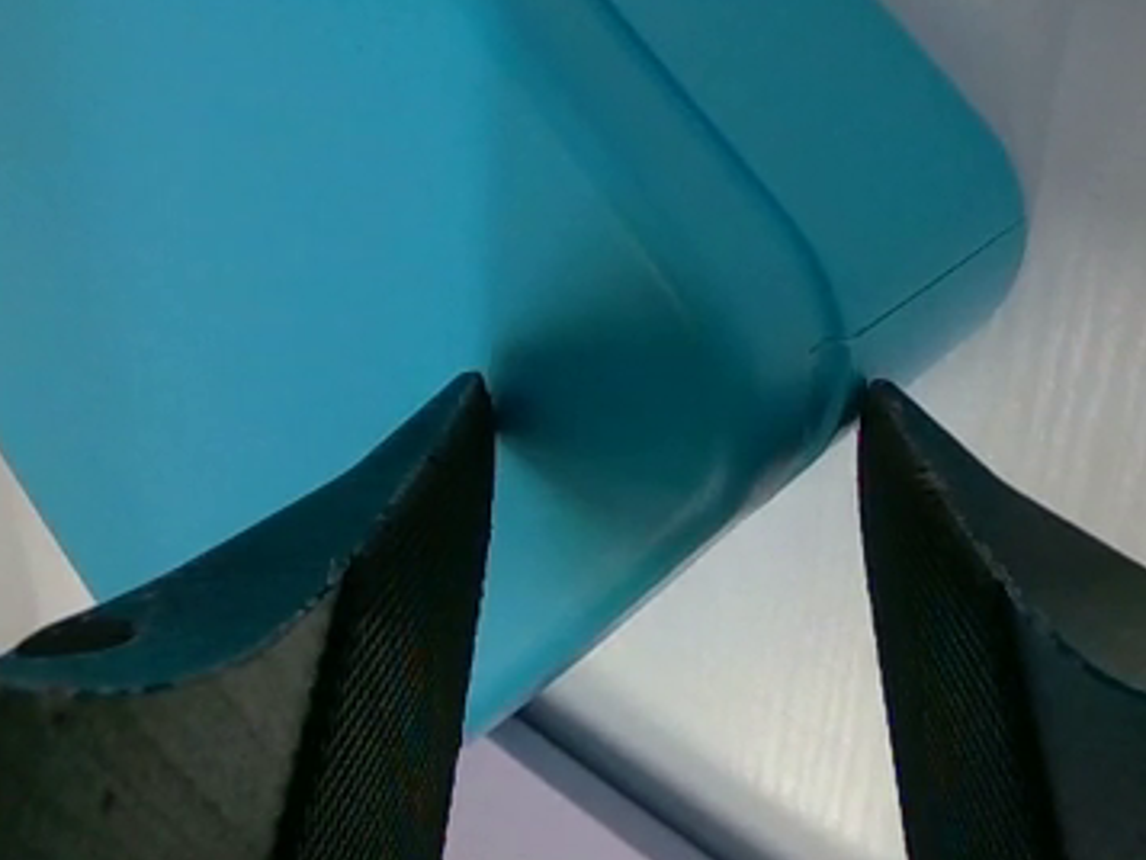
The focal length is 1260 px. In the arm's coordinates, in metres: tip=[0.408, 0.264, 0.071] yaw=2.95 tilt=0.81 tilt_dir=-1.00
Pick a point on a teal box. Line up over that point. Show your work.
Teal box: pixel (370, 52)
Spot straight below the gripper: (677, 413)
Offset right in the picture ~ -0.034 m
Offset up in the picture ~ 0.041 m
Picture right, in the arm's axes = (cos(yaw), sin(yaw)) = (cos(2.95), sin(2.95)) = (-0.982, 0.190)
Picture up, in the arm's axes = (-sin(yaw), cos(yaw)) = (-0.190, -0.982)
Move = offset right * picture right + offset up * picture up = -0.034 * (-0.982, 0.190) + 0.041 * (-0.190, -0.982) = (0.026, -0.047) m
New position = tip + move = (0.408, 0.264) + (0.026, -0.047) = (0.434, 0.217) m
Length of the move = sqrt(0.026**2 + (-0.047)**2) = 0.054 m
Lined up already (within 0.02 m)? 0.054 >= 0.02, so no
